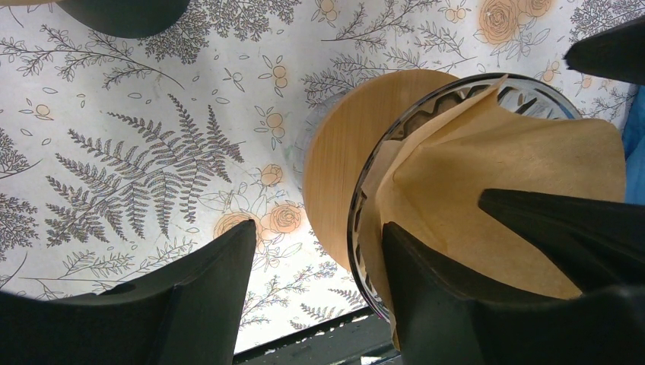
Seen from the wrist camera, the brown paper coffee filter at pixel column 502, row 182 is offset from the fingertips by 7.1 centimetres right.
